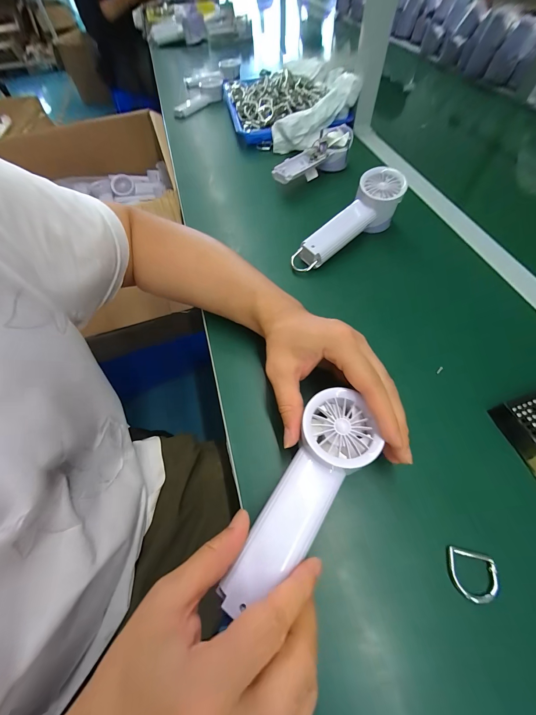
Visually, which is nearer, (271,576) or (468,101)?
(271,576)

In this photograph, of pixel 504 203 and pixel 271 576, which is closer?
pixel 271 576

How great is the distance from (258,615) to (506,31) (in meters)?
1.233

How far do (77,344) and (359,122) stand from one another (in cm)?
70.8

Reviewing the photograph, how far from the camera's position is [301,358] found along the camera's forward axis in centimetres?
23.3

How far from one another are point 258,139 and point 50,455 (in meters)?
0.665

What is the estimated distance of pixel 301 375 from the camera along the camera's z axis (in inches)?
9.58

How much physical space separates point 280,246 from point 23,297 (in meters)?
0.657

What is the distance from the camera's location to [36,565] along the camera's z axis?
0.736ft

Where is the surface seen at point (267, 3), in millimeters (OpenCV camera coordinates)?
(-4, -2308, 1780)

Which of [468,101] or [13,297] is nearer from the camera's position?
[13,297]

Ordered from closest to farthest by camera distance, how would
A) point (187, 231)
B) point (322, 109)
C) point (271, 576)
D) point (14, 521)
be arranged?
point (271, 576) → point (14, 521) → point (187, 231) → point (322, 109)

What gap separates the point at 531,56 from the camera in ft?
2.087

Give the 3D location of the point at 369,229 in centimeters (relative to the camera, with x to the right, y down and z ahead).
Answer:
(15.4, -19.5, 41.4)

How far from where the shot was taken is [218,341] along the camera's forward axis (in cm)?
32.7

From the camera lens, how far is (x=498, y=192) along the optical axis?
2.812ft

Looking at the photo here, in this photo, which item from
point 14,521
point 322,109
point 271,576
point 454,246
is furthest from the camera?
point 322,109

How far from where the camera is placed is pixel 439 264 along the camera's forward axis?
1.433 ft

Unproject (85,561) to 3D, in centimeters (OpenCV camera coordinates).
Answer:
(-16.5, 18.4, 24.6)

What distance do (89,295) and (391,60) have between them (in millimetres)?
1375

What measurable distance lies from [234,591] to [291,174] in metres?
0.530

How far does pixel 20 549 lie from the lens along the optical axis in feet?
0.730

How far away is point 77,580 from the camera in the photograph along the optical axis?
234 millimetres
